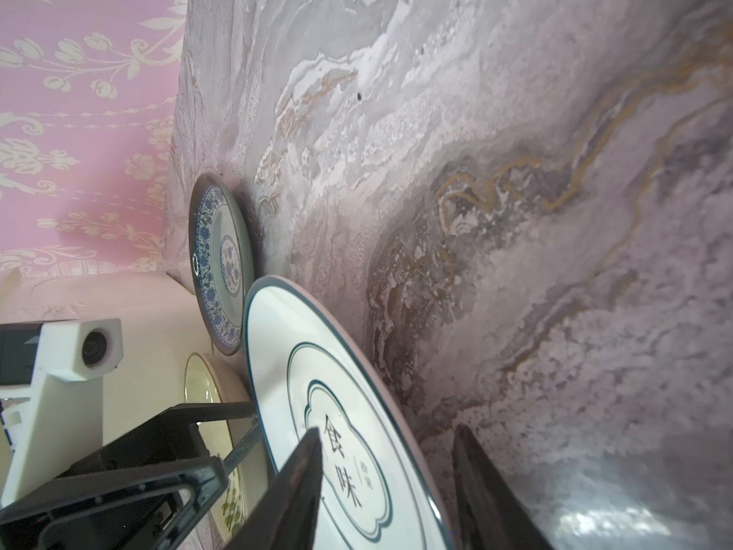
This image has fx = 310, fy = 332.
Seen from the camera, the spot at column 490, row 288 lies at a depth of 10.5cm.
The distance between the lens and the spot at column 708, row 337 is 6.6cm.
The distance separating the spot at column 254, row 227 and the spot at column 490, row 288 is roughly 20.5cm.
The distance from the camera to the spot at column 254, row 227 comes out to 25.5cm.
The depth at the spot at column 292, row 111 is 18.9cm.
The z-distance from the camera to the spot at column 432, row 435 is 13.4cm.
